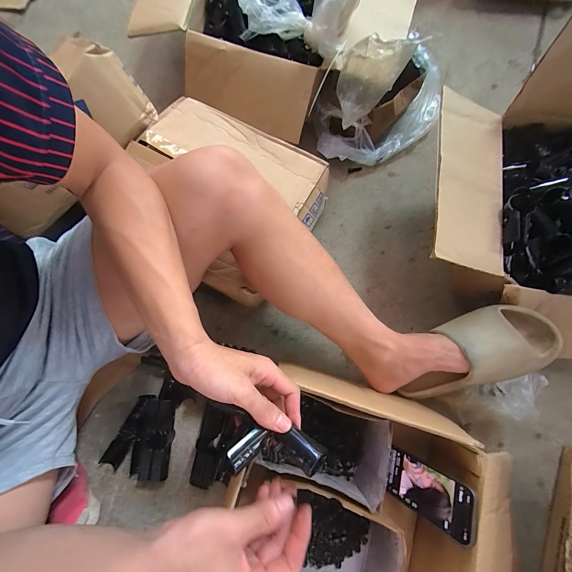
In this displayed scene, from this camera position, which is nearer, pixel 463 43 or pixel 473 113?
pixel 473 113

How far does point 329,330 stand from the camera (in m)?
0.421

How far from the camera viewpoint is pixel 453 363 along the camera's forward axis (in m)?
0.404

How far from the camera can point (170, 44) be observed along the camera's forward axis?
25.55 inches

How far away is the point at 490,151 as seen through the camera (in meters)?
0.449

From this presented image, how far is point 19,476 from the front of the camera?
1.131 ft

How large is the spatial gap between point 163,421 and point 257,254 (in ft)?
1.186

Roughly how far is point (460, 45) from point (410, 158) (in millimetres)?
351

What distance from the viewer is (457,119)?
1.467 ft

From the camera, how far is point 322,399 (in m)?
0.407

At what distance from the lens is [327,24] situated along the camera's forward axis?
478mm

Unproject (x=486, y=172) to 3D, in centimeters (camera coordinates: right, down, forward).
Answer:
(32.8, -18.6, 44.0)

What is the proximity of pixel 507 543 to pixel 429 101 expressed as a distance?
0.796 meters

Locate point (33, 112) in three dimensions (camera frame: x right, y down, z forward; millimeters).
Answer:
(-186, -128, 198)

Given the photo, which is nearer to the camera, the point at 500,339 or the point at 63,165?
the point at 63,165

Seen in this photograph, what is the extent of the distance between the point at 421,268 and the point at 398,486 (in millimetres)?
401

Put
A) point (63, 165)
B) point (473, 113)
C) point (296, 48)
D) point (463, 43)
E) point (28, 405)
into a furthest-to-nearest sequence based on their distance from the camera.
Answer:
1. point (463, 43)
2. point (296, 48)
3. point (473, 113)
4. point (28, 405)
5. point (63, 165)

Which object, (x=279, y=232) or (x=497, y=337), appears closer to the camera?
(x=279, y=232)

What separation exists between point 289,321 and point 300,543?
1.107ft

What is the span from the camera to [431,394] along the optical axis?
1.518 ft

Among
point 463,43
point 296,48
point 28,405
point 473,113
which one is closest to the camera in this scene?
point 28,405

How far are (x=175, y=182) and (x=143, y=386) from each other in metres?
0.395

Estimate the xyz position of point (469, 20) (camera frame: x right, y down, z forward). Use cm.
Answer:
(48.0, -69.5, 70.4)
